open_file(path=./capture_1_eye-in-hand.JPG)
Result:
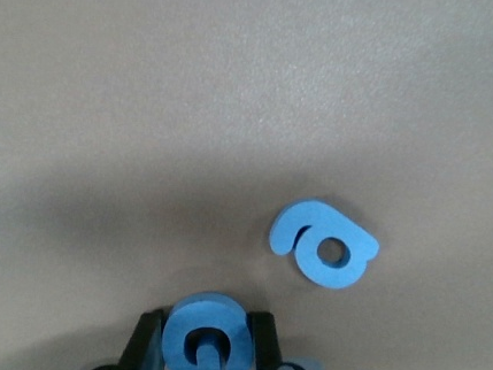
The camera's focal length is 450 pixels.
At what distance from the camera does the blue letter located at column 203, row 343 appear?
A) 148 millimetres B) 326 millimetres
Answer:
A
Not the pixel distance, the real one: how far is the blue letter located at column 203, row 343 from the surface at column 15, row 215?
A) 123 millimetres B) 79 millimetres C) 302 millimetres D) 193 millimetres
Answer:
B
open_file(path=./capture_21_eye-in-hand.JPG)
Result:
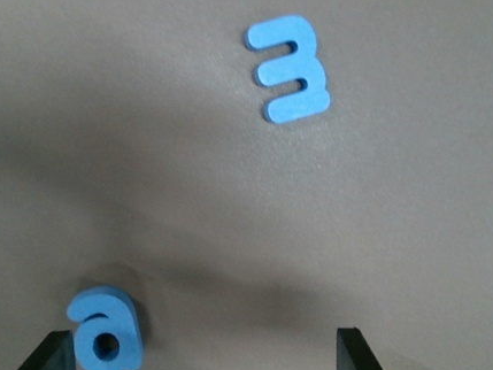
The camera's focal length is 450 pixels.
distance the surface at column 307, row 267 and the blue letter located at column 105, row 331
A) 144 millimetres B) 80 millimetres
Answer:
B
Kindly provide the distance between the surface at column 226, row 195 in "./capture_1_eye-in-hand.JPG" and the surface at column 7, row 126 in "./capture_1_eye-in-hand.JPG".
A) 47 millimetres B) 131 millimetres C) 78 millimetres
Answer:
C
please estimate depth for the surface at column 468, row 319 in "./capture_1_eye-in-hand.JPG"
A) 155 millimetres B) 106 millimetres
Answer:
A
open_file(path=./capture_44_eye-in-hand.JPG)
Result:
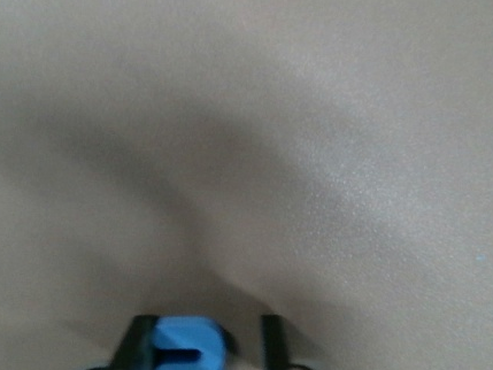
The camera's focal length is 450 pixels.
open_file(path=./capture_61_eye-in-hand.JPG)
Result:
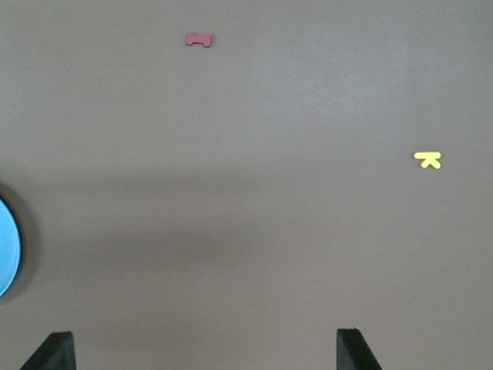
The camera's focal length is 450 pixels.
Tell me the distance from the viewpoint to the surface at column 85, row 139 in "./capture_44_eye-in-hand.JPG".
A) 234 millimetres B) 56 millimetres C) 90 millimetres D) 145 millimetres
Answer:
D
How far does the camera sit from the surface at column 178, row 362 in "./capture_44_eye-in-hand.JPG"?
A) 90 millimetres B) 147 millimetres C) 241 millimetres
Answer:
B
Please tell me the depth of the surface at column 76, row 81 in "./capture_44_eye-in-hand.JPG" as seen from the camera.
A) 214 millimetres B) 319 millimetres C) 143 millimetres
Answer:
C
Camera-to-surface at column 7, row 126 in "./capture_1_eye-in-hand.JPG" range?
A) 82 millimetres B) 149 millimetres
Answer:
B
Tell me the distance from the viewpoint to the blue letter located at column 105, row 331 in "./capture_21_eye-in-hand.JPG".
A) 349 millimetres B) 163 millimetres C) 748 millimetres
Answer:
B
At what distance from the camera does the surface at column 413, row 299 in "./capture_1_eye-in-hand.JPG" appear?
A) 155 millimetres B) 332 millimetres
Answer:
A
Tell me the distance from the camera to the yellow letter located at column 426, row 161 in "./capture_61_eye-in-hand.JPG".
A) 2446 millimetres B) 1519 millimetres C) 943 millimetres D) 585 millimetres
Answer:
D
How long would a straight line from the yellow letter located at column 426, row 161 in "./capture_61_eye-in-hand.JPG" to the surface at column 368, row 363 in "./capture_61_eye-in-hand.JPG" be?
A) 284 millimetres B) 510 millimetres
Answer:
B
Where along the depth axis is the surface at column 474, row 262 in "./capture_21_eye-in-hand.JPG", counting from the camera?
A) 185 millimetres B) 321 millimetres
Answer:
A
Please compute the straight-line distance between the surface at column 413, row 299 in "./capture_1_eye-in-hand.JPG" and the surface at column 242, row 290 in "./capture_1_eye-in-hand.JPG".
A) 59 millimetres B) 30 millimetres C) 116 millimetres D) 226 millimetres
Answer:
A
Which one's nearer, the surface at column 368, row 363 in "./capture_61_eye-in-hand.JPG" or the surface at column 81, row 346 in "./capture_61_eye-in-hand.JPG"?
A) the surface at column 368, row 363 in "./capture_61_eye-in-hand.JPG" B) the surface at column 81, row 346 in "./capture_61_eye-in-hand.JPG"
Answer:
A
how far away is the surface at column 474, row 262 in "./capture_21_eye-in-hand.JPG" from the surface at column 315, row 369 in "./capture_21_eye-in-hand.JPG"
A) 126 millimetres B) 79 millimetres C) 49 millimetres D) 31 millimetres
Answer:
B
